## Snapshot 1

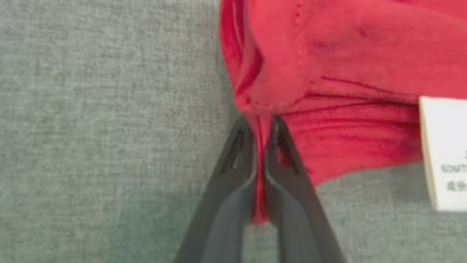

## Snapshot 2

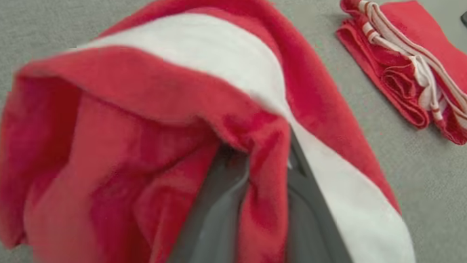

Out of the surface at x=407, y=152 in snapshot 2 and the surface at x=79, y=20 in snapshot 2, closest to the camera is the surface at x=79, y=20 in snapshot 2.
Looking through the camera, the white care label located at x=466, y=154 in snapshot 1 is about 9 centimetres away.
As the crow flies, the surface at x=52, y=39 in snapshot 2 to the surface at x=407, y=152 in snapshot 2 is 30 centimetres.
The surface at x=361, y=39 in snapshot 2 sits 34 centimetres from the camera.
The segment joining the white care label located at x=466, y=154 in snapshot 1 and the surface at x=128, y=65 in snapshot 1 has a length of 10 centimetres.
